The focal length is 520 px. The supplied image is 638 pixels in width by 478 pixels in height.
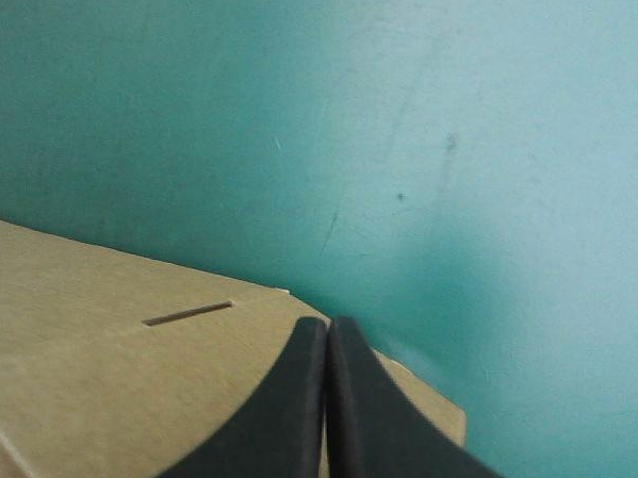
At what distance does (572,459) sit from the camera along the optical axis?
26.1cm

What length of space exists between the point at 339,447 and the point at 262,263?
216 mm

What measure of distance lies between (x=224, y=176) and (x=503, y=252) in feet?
0.522

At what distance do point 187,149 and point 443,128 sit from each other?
147 millimetres

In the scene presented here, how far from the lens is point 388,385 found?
0.090 m

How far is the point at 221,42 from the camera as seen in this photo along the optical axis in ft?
0.997

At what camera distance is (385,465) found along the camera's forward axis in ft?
0.221

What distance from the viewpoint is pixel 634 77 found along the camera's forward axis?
0.824ft

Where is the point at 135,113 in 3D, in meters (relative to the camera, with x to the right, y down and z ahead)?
(-0.111, -0.076, 0.318)

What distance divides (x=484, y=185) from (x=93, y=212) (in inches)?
9.08

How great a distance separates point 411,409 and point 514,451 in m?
0.217

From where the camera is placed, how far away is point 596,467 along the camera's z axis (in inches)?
10.17

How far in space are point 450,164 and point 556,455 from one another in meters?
0.152

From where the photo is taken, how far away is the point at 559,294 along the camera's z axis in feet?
0.859

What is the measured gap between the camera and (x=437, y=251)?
276 mm

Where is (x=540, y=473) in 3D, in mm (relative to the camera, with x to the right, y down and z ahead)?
(109, 115, 265)

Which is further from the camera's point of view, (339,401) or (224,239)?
(224,239)

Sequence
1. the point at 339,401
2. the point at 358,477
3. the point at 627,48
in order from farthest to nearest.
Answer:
the point at 627,48
the point at 339,401
the point at 358,477

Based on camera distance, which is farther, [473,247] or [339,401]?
[473,247]

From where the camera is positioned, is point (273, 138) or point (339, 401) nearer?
point (339, 401)

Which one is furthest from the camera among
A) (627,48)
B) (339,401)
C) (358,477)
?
(627,48)

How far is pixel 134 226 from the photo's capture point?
0.319m

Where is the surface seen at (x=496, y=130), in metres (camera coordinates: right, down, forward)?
(0.091, -0.056, 0.268)
